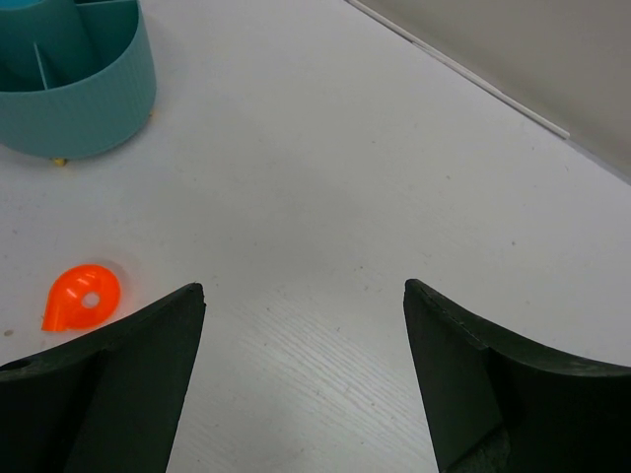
Q1. Looking at this photo, what's the depth of the point at column 385, row 423?
A1. Roughly 299 mm

Q2. Looking at this photo, what's the depth of the point at column 96, row 448?
A2. Roughly 76 mm

Q3. Looking at this photo, what's the depth of the point at column 265, row 81?
A3. Roughly 406 mm

Q4. Looking at this photo, what's the depth of the point at column 396, row 19?
A4. Roughly 497 mm

Q5. Looking at this photo, what's the depth of the point at column 373, row 92?
A5. Roughly 430 mm

Q6. Looking at this photo, what's the depth of the point at column 504, row 247?
A6. Roughly 385 mm

Q7. Would you say the point at column 57, row 30 lies more than 480 mm from where the camera is?
A7. No

